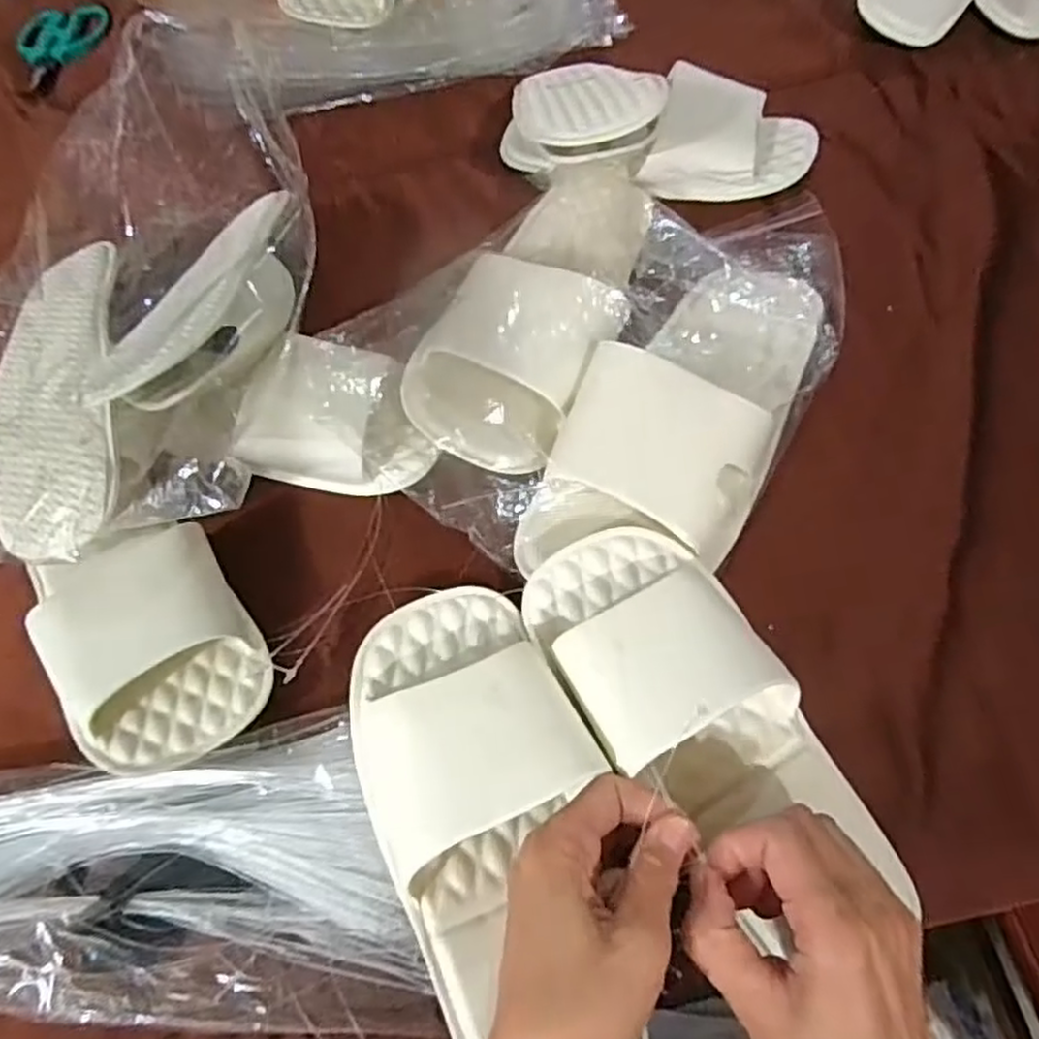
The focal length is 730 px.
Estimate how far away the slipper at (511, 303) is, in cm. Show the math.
Edges: (616, 168), (451, 455)
Physical size across the line of sight ≈ 21.7 cm
Size in the image = √((616 - 451)² + (455 - 168)²) = 331 px
Depth = focal length · physical size / size in the image = 730 · 21.7 / 331 = 47.9 cm
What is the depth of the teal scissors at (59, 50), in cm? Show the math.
Edges: (26, 91), (111, 12)
Physical size across the line of sight ≈ 11.0 cm
Size in the image = √((111 - 26)² + (91 - 12)²) = 116 px
Depth = focal length · physical size / size in the image = 730 · 11.0 / 116 = 69.2 cm
